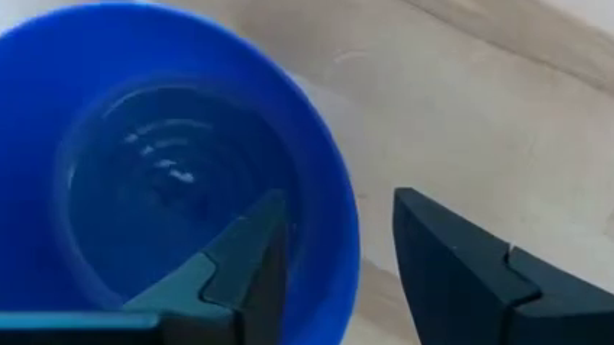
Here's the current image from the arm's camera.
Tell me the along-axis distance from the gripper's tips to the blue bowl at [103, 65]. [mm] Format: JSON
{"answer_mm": 50}
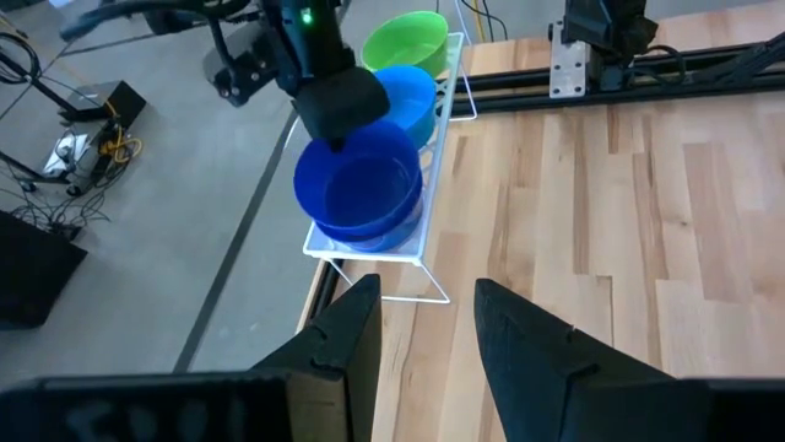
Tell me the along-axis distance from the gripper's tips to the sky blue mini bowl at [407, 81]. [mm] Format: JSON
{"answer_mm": 402}
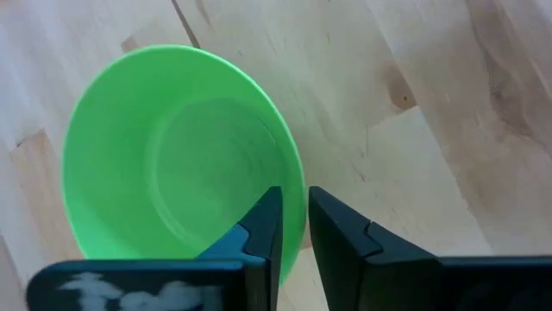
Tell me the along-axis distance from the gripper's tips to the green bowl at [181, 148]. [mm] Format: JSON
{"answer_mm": 37}
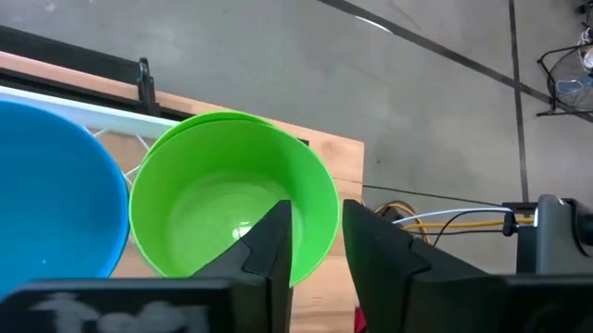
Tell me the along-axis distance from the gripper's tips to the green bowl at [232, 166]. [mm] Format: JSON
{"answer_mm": 120}
